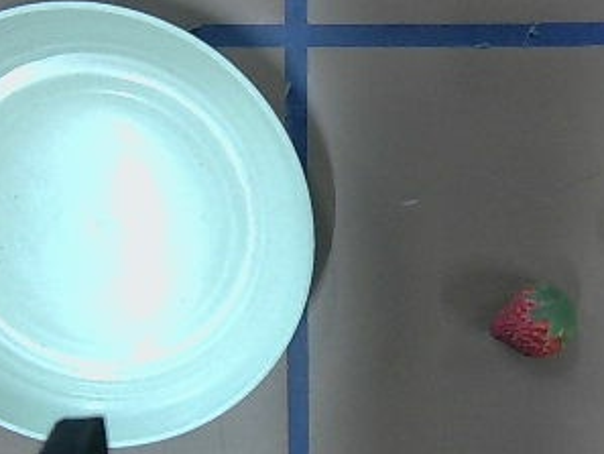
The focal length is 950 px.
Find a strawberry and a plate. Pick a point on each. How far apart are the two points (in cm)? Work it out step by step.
Strawberry: at (535, 320), depth ≈ 40.9 cm
Plate: at (86, 220), depth ≈ 42.3 cm
Gap in the image plane ≈ 20.1 cm
Depth gap = 42.3 - 40.9 = 1.4 cm
Total distance = √(gap in the image plane² + depth gap²) = √(20.1² + 1.4²) = 20.1 cm
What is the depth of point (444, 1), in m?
0.399
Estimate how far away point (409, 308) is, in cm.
43.3
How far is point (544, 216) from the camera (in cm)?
42.0
